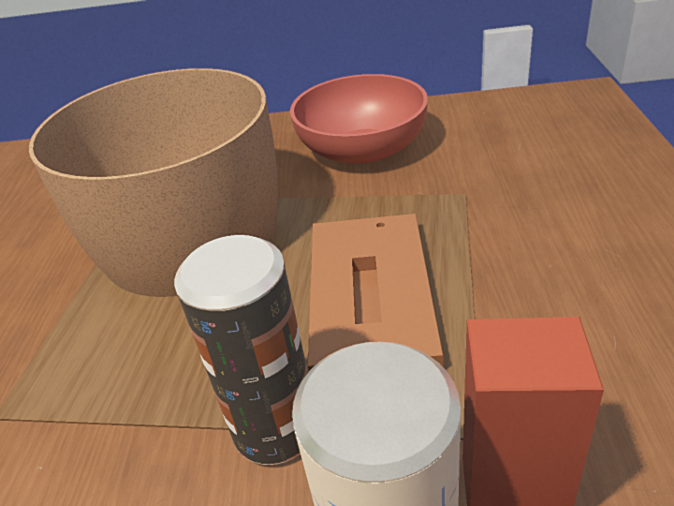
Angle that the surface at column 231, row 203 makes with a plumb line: 3°
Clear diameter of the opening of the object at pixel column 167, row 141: 17.5cm
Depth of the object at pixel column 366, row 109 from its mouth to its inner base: 4.7cm
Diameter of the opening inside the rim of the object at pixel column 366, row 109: 12.9cm
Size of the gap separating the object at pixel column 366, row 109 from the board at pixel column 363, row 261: 8.5cm
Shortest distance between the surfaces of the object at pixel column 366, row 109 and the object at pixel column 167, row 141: 5.0cm
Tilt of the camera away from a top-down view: 51°
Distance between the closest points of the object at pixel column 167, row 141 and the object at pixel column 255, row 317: 11.2cm
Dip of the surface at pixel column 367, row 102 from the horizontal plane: 55°
